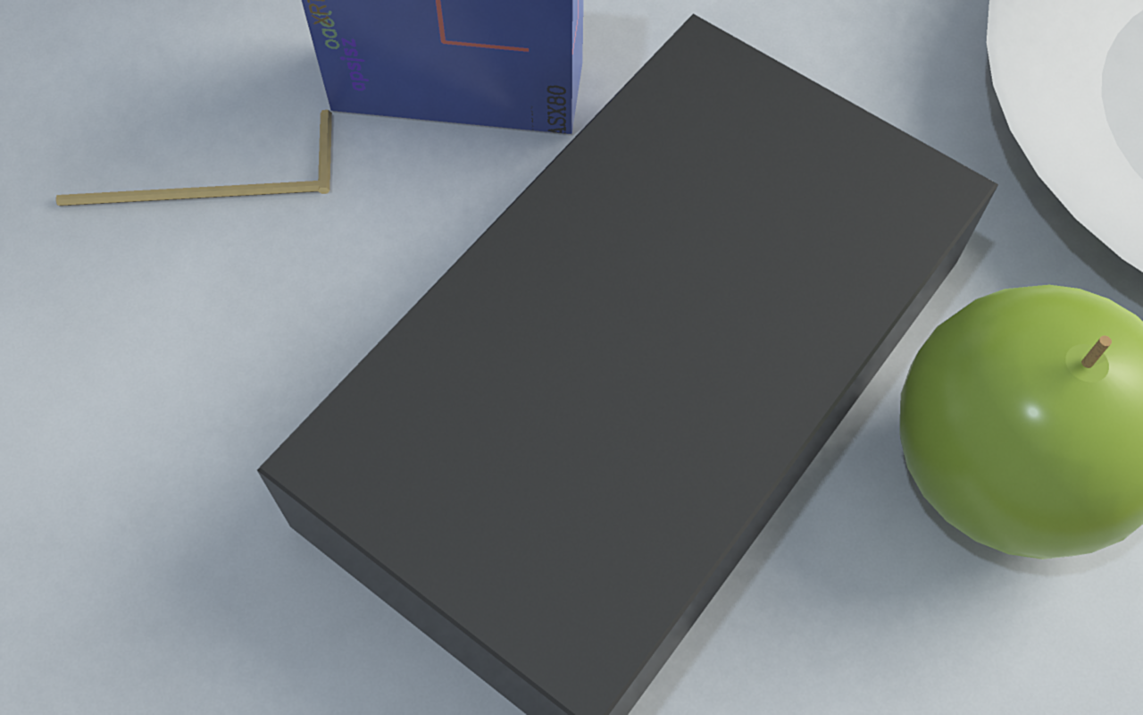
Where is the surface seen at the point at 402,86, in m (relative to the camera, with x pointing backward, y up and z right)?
(-0.355, 0.079, -0.050)

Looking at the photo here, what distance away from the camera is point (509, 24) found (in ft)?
1.07

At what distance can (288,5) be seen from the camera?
0.39m

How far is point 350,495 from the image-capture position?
0.27 m

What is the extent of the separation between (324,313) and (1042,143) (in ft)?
0.68

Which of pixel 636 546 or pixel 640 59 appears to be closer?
pixel 636 546

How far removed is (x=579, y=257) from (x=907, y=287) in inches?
3.17

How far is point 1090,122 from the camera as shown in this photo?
0.36 metres

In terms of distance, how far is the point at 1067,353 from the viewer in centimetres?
26.5

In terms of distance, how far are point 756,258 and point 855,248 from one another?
25 millimetres

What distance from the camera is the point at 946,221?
30.5 centimetres

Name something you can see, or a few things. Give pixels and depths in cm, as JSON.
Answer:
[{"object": "hex key", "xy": [221, 190], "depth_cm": 35.3}]

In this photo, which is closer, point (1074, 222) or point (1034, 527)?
point (1034, 527)

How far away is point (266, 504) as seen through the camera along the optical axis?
31.1 cm

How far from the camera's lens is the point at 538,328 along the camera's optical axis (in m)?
0.29

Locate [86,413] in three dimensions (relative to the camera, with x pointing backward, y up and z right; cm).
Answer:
(-32.3, -1.5, -12.9)

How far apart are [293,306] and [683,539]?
5.38 inches

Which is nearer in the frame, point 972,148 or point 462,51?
point 462,51
